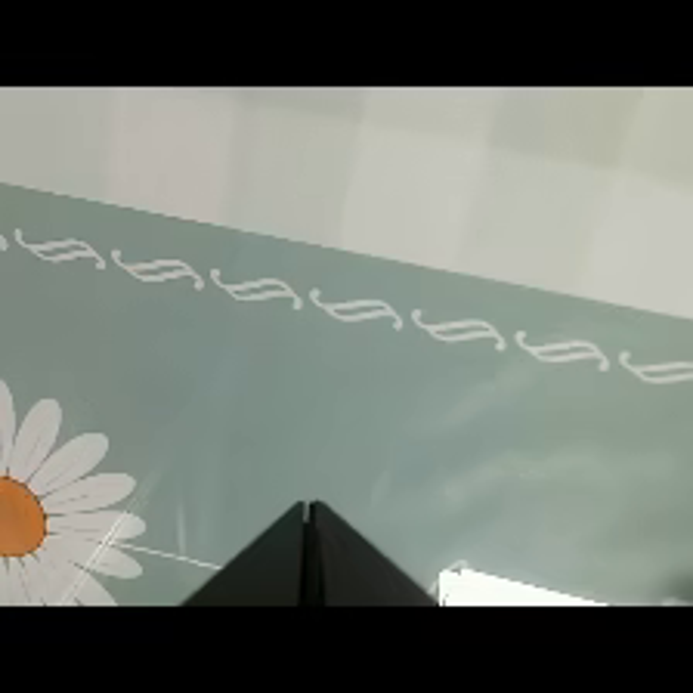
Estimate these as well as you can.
**Question:** depth of the spot at x=177, y=230
Reply in plain English.
**Answer:** The depth at the spot at x=177, y=230 is 24.7 centimeters.

**Question:** What distance separates the spot at x=162, y=180 from the camera? Reply in plain English.
**Answer:** Seen from the camera, the spot at x=162, y=180 lies at a depth of 24.1 centimeters.

**Question:** Determine whether the spot at x=119, y=419 is positioned at a distance of less than 18 centimeters from the camera.
**Answer:** Nope

**Question:** How far away from the viewer does the spot at x=100, y=211 sit? Reply in plain English.
**Answer:** The distance from the camera to the spot at x=100, y=211 is 24.7 centimeters.

**Question:** How far into the scene is the spot at x=326, y=215, counting from the camera? Reply in plain English.
**Answer:** The distance from the camera to the spot at x=326, y=215 is 23.8 centimeters.

**Question:** Out of the spot at x=279, y=549 and the spot at x=137, y=329, which is closer in? Reply in plain English.
**Answer:** Looking at the spot at x=279, y=549 and the spot at x=137, y=329, what sits nearer the lens is the spot at x=279, y=549.

**Question:** Please compute the straight-line distance between the spot at x=326, y=215 and the spot at x=162, y=180. Reply in plain English.
**Answer:** The estimated distance from the spot at x=162, y=180 to the spot at x=326, y=215 is 5.7 centimeters.

